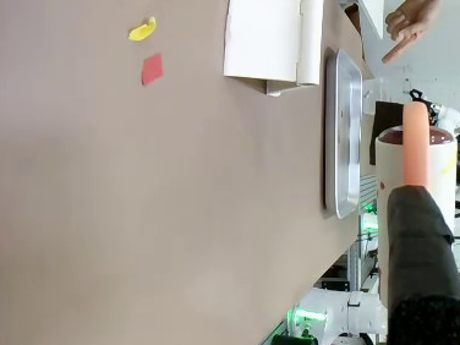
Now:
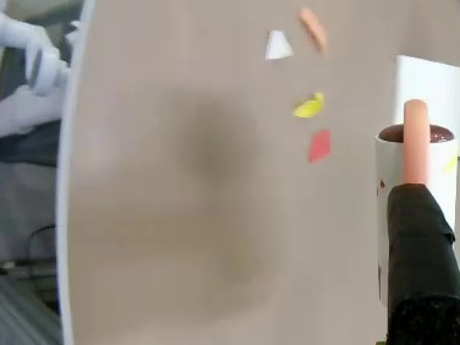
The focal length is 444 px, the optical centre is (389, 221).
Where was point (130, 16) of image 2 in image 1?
out of view
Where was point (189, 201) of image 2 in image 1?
[30, 120]
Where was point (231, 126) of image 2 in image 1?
[69, 47]
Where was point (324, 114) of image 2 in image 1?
[157, 38]
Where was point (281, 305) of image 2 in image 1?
[125, 230]
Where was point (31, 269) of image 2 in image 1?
out of view
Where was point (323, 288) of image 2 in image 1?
[165, 214]
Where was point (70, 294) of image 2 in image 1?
out of view
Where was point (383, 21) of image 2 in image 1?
out of view
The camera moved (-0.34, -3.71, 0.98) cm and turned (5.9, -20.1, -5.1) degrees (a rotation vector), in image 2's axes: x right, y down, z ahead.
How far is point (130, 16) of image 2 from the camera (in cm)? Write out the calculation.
Same point in image 1: out of view, so can't triangulate
Depth ≈ 18.6 cm
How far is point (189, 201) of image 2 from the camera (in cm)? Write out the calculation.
Same point in image 1: (30, 120)
Lens distortion: too large to triangulate
Depth ≈ 24.2 cm
